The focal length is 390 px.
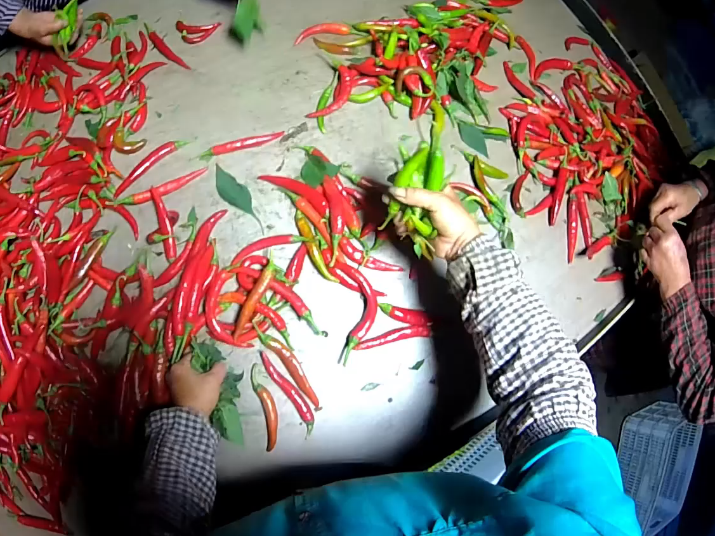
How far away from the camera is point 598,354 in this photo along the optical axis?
76.4 cm

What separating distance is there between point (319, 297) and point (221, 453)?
27.5cm

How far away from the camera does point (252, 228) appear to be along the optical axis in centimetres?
57.2

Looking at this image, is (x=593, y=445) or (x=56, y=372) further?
(x=56, y=372)

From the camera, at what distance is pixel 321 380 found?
55.3 cm

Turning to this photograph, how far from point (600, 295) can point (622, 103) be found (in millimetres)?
494

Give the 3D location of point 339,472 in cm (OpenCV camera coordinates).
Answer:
(-2.0, 32.2, 55.4)

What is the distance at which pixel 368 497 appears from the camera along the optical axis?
0.30 meters

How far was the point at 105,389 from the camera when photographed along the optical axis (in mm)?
474

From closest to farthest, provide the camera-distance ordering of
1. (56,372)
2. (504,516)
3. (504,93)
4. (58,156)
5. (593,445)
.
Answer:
(504,516) → (593,445) → (56,372) → (58,156) → (504,93)

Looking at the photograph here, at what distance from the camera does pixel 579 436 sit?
0.26 metres

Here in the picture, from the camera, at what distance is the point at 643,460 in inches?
52.51

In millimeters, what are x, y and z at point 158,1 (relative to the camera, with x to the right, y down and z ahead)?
(-402, -568, 605)

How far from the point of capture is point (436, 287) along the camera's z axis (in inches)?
23.31

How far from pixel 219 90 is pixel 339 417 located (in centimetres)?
57.2

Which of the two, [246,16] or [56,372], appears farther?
[246,16]

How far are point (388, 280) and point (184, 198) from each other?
342 mm

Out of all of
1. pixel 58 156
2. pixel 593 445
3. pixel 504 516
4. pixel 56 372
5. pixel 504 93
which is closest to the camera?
pixel 504 516

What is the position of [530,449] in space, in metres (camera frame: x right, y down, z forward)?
(0.154, 0.156, 0.289)

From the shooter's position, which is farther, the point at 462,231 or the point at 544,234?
the point at 544,234

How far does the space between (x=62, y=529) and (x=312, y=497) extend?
526mm

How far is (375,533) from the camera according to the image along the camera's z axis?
24.0 cm

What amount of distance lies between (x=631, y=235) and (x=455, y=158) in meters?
0.42
